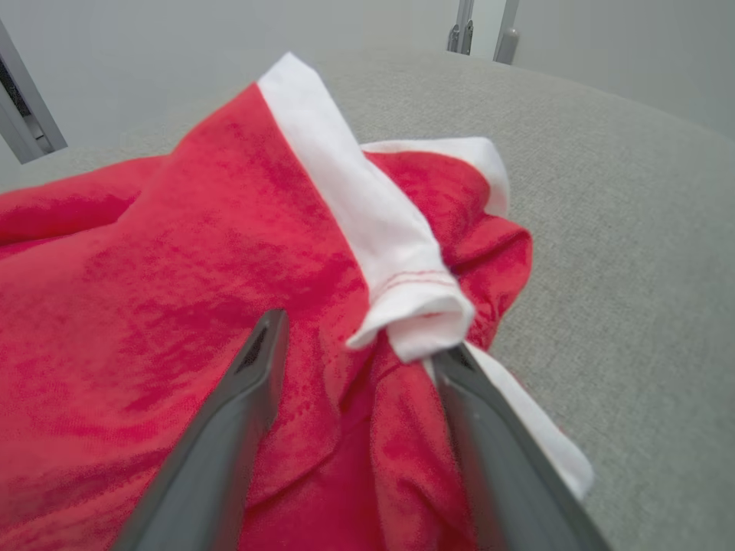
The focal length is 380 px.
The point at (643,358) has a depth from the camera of 15 centimeters.
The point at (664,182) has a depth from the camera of 24 centimeters.
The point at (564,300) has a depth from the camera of 17 centimeters.
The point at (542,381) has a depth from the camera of 14 centimeters.
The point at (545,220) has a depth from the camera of 20 centimeters.
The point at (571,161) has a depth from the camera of 24 centimeters.
